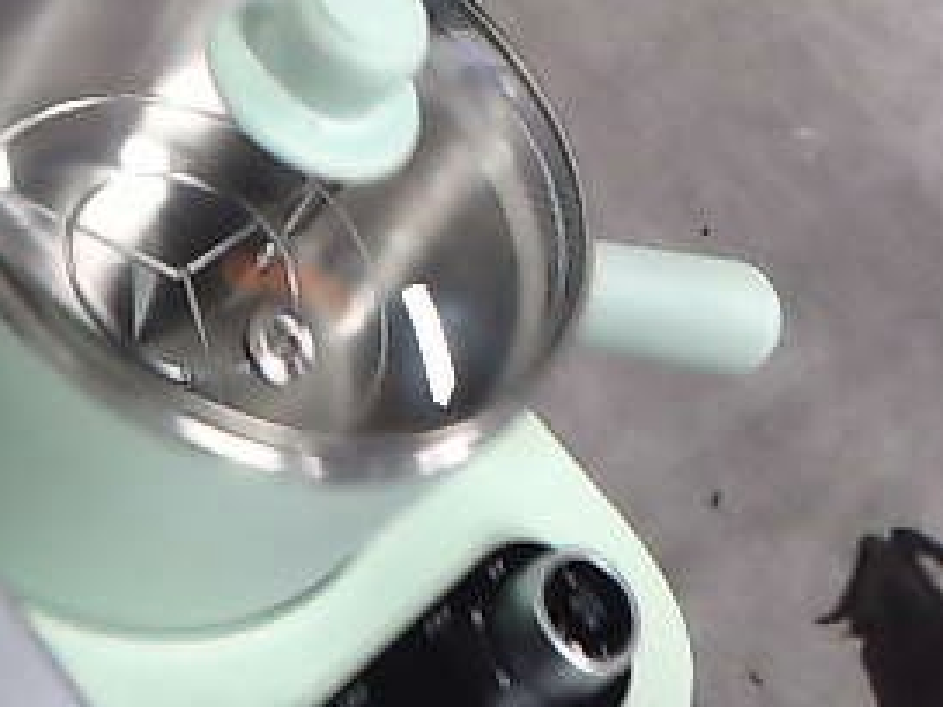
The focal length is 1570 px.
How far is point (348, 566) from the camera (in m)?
0.393
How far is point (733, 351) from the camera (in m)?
0.423
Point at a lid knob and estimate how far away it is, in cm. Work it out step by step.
Pixel: (310, 60)
Endpoints: (248, 130), (429, 20)
Size in the image = √((429 - 248)² + (130 - 20)²) = 212 px
Real size ≈ 4.3 cm
Distance = focal length · real size / size in the image = 1570 · 4.3 / 212 = 31.8 cm
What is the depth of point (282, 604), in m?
0.374
